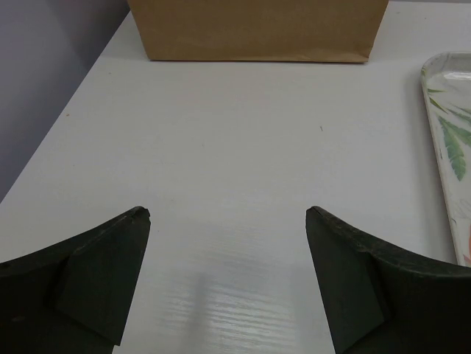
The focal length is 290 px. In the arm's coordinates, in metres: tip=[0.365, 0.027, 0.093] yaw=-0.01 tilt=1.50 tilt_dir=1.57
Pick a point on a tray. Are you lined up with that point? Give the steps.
Tray: pixel (445, 71)
Where the gripper would land if lowered vertically: (237, 265)
Gap right in the image: about 0.225 m
Gap up in the image: about 0.201 m
Image right, in the arm's axes = (cos(yaw), sin(yaw)) = (cos(-0.01), sin(-0.01)) = (1.000, -0.010)
Image up, in the arm's axes = (-sin(yaw), cos(yaw)) = (0.010, 1.000)
Move = gap right * image right + gap up * image up = 0.225 * (1.000, -0.010) + 0.201 * (0.010, 1.000) = (0.227, 0.199) m
Target = tip + move = (0.365, 0.027) + (0.227, 0.199) = (0.592, 0.226) m
Distance to move = sqrt(0.227^2 + 0.199^2) = 0.302 m
Lined up (within 0.02 m)? 0.302 >= 0.02, so no
